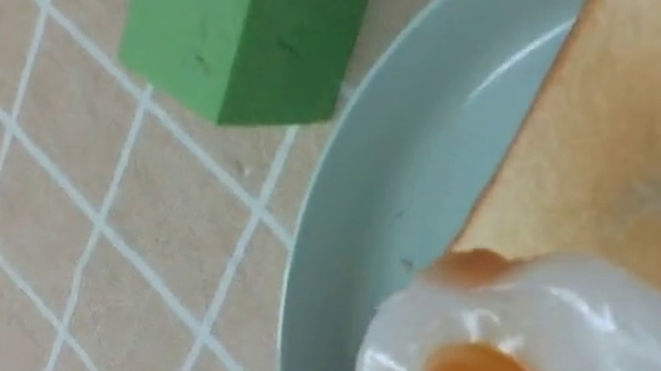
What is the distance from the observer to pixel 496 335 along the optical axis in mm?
139

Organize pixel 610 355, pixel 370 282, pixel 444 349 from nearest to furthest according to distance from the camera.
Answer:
pixel 610 355
pixel 444 349
pixel 370 282

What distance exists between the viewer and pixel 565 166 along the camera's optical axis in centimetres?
19.6

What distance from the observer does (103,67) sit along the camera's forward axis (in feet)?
1.049

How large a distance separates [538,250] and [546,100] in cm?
2.6

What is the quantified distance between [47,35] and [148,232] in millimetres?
70

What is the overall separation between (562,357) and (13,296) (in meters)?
0.262

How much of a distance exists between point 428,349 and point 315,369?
106 mm

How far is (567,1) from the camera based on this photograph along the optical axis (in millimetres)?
208

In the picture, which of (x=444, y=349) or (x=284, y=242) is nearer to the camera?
(x=444, y=349)

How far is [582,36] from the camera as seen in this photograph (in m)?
0.192

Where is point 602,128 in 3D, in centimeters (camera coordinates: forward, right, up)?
(19.1, 4.6, 1.0)

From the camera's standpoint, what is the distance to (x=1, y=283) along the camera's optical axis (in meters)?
0.363

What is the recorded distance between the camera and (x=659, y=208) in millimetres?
185

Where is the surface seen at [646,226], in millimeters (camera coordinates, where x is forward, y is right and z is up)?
(187, 52, -7)

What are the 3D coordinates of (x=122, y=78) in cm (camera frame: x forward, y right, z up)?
(31.4, -5.7, 2.9)

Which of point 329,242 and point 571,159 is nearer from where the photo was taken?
point 571,159

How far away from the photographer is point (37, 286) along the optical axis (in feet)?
1.148

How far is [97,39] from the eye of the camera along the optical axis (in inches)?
12.63

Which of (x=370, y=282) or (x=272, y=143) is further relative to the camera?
(x=272, y=143)

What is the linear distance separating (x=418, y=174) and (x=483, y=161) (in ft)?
0.053

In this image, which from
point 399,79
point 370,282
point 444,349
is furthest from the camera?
point 370,282
